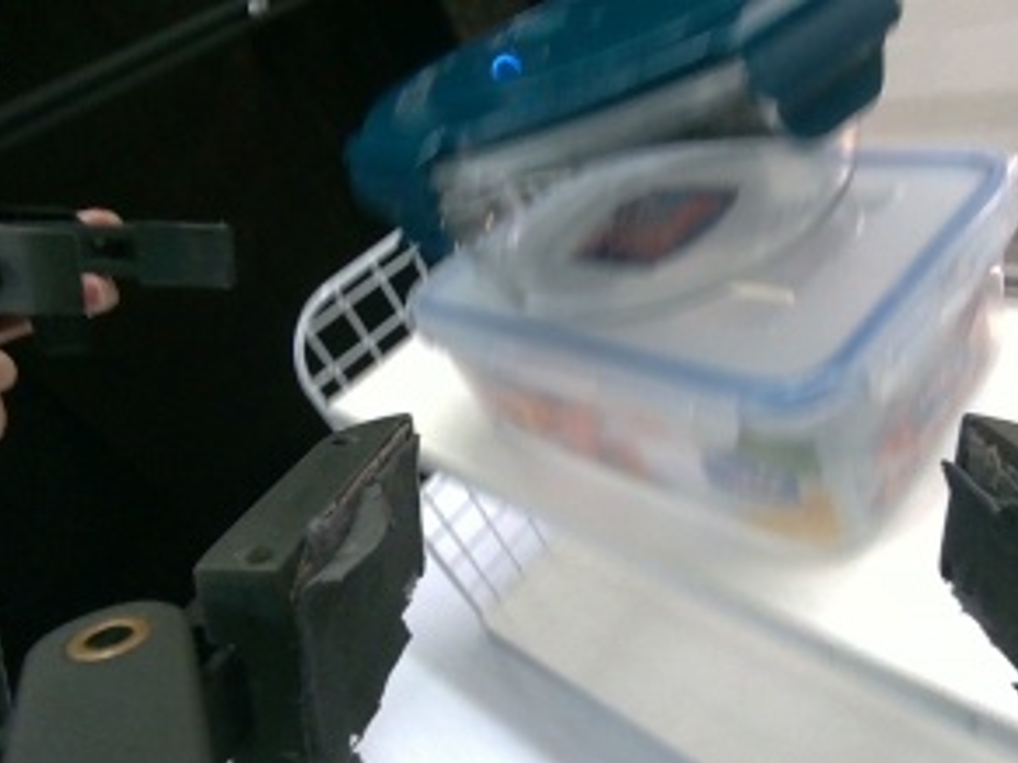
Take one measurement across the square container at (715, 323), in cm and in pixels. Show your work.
True span: about 20.7 cm
Edges: (416, 324), (989, 354)
Span in pixels = sqrt((989 - 416)^2 + (354 - 324)^2) = 574 px
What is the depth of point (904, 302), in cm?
19.8
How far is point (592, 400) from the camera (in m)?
0.243
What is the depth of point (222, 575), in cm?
6.7
